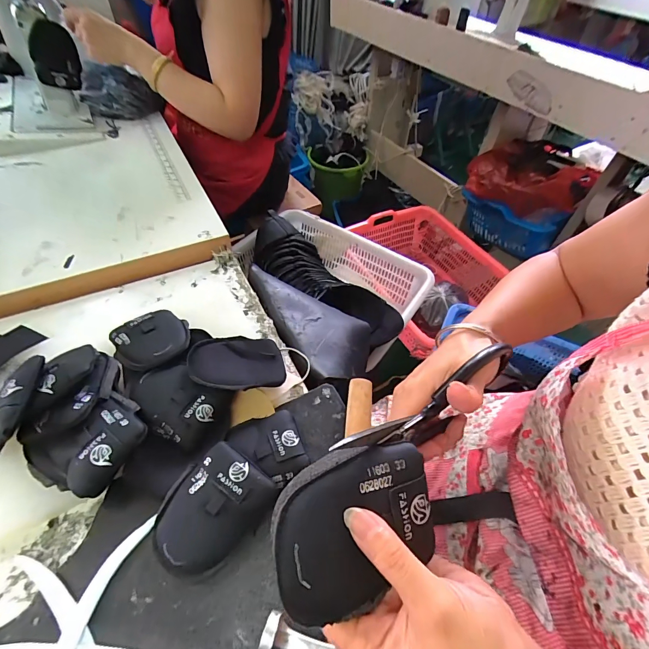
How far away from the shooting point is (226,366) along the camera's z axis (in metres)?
0.370

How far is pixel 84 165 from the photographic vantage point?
2.130 feet

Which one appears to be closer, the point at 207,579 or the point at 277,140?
the point at 207,579

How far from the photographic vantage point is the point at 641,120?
0.786 meters

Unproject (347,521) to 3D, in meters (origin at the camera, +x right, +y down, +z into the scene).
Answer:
(0.012, 0.104, 0.185)

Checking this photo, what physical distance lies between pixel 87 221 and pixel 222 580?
53.2 centimetres

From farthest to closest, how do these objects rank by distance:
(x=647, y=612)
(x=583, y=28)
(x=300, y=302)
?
1. (x=583, y=28)
2. (x=300, y=302)
3. (x=647, y=612)

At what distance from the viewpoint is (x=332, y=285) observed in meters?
0.748

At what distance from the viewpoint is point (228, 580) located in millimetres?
286

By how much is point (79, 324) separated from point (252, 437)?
0.273 metres

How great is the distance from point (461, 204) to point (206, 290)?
1.283m

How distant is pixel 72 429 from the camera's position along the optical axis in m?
0.308

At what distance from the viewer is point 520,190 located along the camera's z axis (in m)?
1.089

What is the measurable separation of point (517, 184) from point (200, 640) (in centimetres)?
127.4

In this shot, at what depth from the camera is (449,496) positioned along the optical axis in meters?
0.376

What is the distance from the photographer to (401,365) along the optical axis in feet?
4.174

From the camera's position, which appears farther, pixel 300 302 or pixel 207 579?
pixel 300 302

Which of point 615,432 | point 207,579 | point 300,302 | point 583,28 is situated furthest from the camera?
point 583,28

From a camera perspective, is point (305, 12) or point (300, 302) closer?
point (300, 302)

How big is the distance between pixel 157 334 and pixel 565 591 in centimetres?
42.7

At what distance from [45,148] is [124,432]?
65.0 centimetres

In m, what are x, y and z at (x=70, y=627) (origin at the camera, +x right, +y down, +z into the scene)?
(-0.186, 0.222, 0.257)

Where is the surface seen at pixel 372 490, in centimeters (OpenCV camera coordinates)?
(2.7, 9.2, 19.5)
